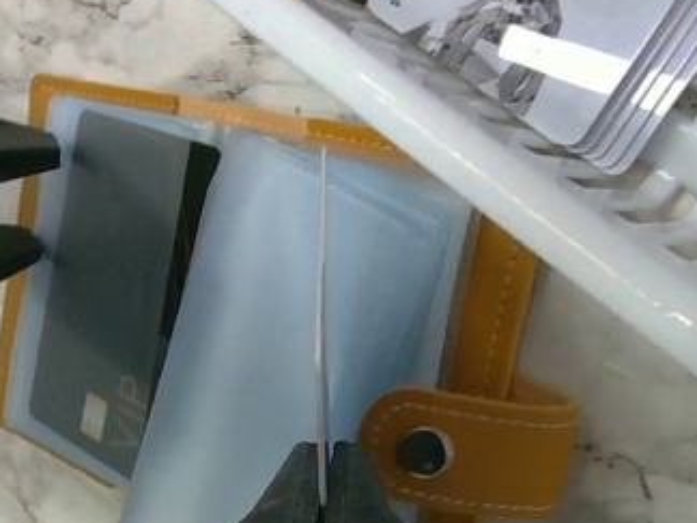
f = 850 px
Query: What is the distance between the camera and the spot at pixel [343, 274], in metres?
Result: I'd estimate 0.171 m.
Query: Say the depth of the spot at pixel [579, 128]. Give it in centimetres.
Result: 14.5 cm, roughly.
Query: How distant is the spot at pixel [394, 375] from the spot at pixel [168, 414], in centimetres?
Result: I get 6.1 cm.
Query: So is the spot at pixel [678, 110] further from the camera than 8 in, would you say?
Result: no
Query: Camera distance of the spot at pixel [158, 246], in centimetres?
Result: 20.6 cm, roughly.
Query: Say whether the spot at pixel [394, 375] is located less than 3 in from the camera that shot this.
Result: no
